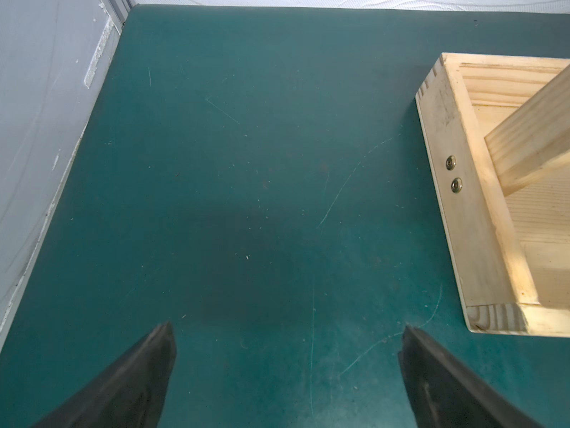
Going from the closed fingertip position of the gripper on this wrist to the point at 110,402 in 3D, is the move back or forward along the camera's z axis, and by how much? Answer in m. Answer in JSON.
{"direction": "back", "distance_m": 0.035}

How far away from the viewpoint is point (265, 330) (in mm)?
187

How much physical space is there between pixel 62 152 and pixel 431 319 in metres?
0.411

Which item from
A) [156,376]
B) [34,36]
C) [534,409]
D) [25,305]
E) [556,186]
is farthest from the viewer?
[34,36]

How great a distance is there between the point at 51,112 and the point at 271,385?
1.149 ft

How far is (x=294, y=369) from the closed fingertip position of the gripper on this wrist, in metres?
0.100

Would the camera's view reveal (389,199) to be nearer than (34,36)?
Yes

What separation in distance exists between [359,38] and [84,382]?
0.431 meters

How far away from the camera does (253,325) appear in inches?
7.42

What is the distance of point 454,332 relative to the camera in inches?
7.39

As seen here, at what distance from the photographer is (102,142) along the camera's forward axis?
0.251 metres

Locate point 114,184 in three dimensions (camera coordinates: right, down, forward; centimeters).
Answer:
(-16.4, -2.7, 23.3)

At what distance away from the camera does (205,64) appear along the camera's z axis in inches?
11.53

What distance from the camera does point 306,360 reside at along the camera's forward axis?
0.590 ft

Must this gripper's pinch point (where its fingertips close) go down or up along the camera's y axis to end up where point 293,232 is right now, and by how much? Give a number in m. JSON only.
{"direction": "up", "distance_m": 0.032}

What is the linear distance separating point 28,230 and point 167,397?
22.3cm

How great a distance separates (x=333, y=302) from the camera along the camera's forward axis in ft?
0.638

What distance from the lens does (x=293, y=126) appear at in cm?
25.8

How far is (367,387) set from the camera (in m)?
0.174

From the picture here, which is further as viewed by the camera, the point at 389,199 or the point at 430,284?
the point at 389,199

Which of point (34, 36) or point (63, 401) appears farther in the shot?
point (34, 36)

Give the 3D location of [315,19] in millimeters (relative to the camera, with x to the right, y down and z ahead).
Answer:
(43, -255, 327)

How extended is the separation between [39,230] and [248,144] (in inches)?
9.42

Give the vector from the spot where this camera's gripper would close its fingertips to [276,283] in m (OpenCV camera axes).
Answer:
(-0.008, 0.006, 0.103)

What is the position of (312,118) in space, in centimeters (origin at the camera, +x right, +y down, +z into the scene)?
(3.0, -9.9, 26.2)

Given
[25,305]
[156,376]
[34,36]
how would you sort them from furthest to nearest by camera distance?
[34,36] > [25,305] > [156,376]

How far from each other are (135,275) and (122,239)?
3.4cm
